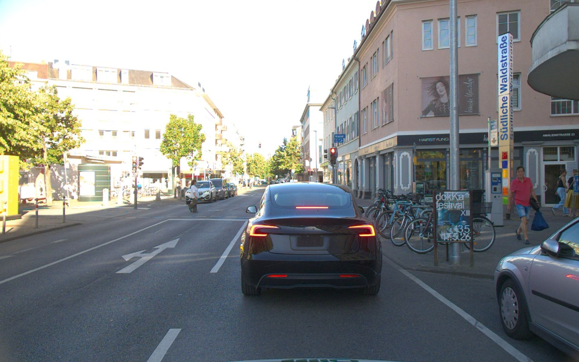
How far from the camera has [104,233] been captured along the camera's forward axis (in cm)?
1484

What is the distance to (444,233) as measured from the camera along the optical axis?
28.1 feet

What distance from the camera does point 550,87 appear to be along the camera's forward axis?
1270 cm

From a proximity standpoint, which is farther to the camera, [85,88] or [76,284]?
[85,88]

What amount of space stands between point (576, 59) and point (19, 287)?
10596 millimetres

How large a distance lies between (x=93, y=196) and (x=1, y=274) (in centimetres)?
2933

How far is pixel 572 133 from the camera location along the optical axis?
2454 centimetres

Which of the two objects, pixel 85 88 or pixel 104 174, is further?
pixel 85 88

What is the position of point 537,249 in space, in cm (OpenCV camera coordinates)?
(228, 64, 456)

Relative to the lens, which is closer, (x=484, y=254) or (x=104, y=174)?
(x=484, y=254)

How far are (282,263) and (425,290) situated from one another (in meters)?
2.30

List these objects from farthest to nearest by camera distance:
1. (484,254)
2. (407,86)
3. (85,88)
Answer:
1. (85,88)
2. (407,86)
3. (484,254)

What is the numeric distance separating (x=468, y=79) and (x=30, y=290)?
2427cm

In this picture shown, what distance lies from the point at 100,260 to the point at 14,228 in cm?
895

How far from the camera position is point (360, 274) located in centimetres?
570

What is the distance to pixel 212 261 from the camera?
938cm

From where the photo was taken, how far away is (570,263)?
3.90 m

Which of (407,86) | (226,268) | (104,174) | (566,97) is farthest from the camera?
(104,174)

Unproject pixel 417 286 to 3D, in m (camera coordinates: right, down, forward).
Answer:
(1.78, 1.48, 7.03)

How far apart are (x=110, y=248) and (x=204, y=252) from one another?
254cm

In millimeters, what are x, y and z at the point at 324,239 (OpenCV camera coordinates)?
(361, 689, 5728)

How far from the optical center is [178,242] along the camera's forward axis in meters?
11.9

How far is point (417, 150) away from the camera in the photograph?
2735 centimetres
